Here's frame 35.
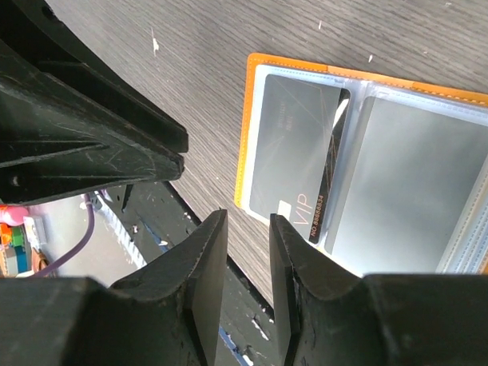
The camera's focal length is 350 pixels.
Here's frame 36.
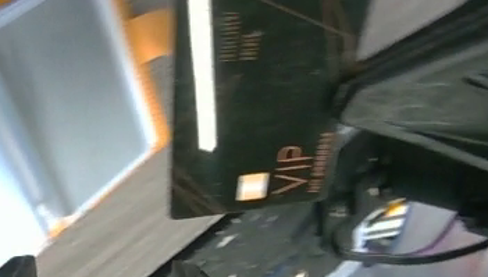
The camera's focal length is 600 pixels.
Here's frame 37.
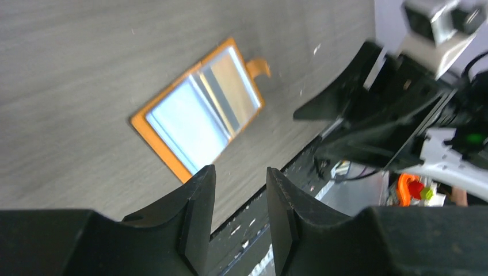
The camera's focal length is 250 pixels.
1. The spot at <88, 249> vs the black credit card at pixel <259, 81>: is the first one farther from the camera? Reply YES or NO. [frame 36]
YES
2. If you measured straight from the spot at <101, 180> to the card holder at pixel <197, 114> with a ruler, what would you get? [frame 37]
About 11.5 centimeters apart.
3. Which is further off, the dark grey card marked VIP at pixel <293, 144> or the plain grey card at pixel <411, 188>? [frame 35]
The dark grey card marked VIP is further.
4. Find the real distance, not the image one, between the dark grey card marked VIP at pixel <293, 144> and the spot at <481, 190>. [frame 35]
I get 9.4 centimeters.
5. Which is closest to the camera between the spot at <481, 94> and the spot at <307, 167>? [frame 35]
It looks like the spot at <481, 94> is nearer.
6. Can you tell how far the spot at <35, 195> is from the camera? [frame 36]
It's 23.4 centimeters away.
